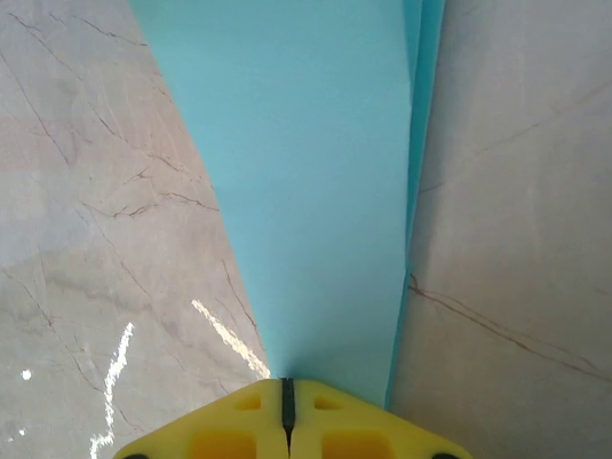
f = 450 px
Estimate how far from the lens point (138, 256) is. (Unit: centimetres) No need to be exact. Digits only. 12
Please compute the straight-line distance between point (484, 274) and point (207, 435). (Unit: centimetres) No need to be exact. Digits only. 5
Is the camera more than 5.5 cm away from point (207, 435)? yes
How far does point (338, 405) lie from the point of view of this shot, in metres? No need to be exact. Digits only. 0.08
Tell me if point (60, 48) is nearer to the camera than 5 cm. no
